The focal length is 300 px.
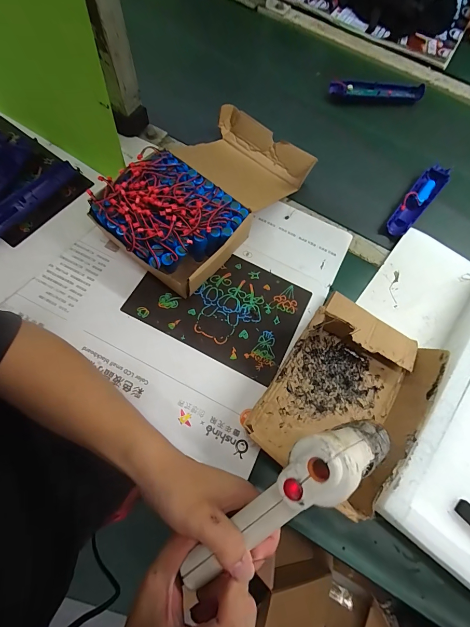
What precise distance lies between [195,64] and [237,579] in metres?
0.755

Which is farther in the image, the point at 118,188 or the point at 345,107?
the point at 345,107

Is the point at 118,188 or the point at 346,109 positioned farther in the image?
the point at 346,109

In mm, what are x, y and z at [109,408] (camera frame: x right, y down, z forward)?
(-113, 85, 265)

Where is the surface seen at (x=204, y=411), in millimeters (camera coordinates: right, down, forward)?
(-36, 115, 345)

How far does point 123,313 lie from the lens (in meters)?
0.375

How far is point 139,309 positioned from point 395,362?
323 millimetres

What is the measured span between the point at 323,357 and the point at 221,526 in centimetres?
23.4

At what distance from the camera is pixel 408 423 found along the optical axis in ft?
1.071

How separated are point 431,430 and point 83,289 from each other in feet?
1.428

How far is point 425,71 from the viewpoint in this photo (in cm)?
56.2

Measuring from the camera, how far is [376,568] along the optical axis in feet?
1.005

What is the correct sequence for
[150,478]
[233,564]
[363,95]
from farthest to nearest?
[363,95]
[150,478]
[233,564]

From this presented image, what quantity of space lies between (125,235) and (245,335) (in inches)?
7.43

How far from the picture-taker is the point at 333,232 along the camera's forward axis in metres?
0.439

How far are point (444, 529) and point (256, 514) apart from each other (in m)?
0.218

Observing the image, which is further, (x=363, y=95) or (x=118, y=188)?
(x=363, y=95)

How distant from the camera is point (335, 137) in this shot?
20.73 inches

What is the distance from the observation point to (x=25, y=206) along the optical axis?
39.9 cm

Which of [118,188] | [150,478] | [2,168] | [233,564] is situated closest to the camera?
[233,564]

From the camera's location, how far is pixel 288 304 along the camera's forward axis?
401 mm

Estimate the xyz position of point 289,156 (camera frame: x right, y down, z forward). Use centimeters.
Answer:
(8.5, -24.7, 46.5)

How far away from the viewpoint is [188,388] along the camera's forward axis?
0.352m
